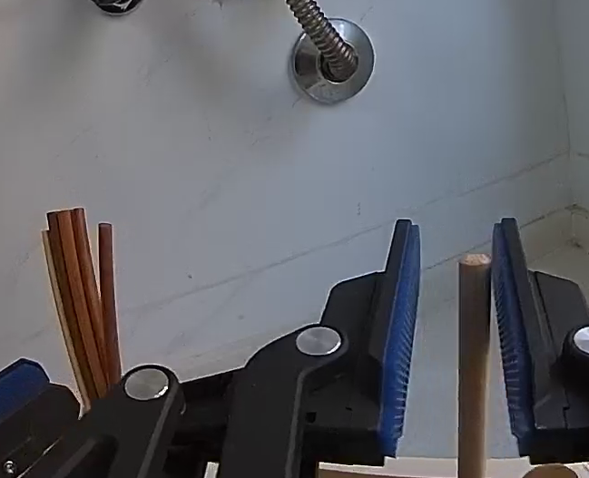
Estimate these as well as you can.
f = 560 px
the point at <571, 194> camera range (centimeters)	53.3
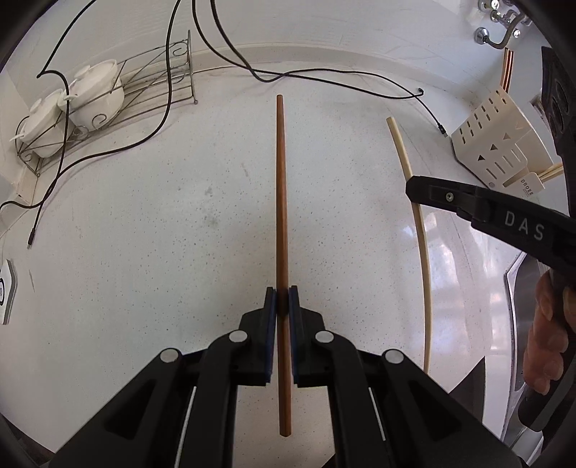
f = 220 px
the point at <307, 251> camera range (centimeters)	20.7
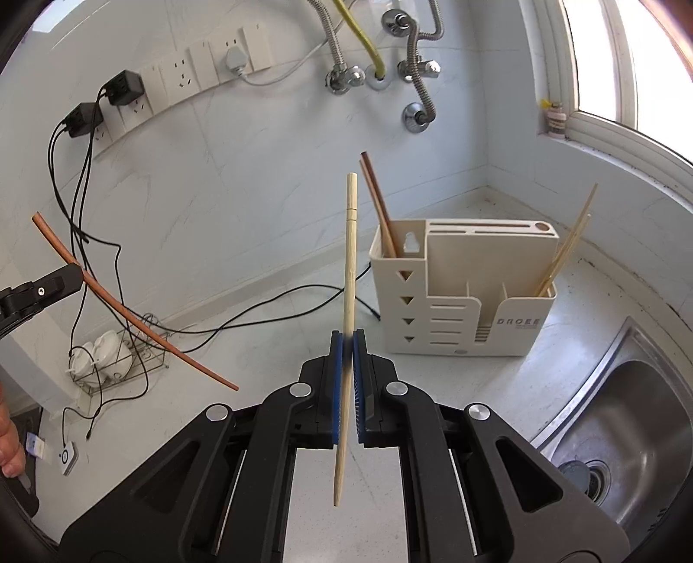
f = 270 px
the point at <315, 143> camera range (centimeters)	43.2
